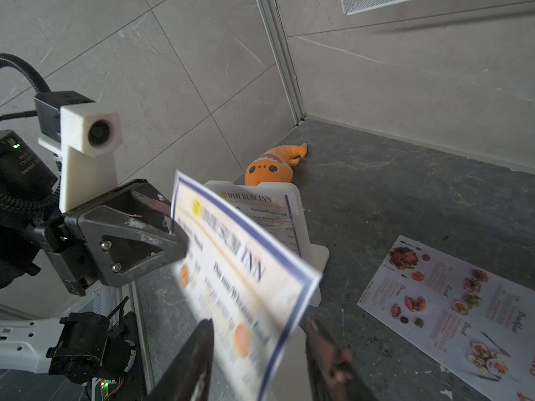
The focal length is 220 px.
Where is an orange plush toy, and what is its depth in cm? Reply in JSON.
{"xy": [270, 169], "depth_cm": 52.5}
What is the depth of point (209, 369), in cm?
6.6
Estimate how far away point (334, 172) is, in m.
0.55
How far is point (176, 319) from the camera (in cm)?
47.9
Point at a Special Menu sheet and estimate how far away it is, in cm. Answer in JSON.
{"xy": [498, 331], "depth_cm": 27.4}
